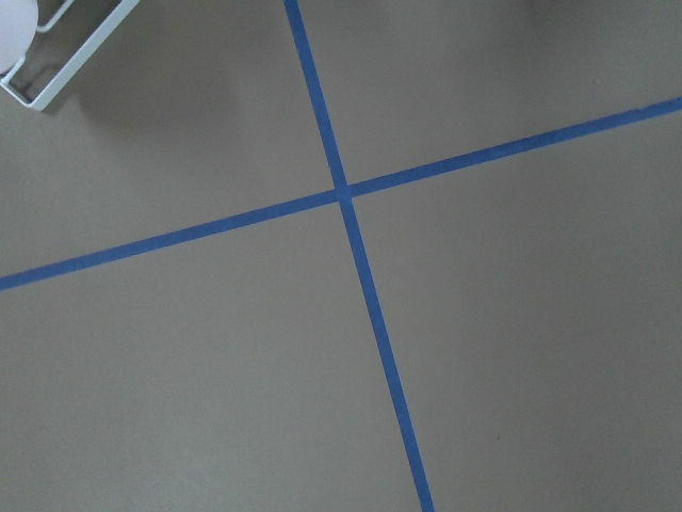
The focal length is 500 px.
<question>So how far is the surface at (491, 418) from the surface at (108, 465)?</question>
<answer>304 mm</answer>
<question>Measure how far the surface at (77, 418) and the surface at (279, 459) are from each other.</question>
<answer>162 mm</answer>
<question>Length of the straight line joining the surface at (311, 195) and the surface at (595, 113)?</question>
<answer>221 mm</answer>
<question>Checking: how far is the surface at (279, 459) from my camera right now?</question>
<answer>390 mm</answer>
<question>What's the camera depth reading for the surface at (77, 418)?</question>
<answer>387 mm</answer>
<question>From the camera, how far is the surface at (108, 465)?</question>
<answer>390 mm</answer>
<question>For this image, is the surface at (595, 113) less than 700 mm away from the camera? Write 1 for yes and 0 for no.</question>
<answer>1</answer>
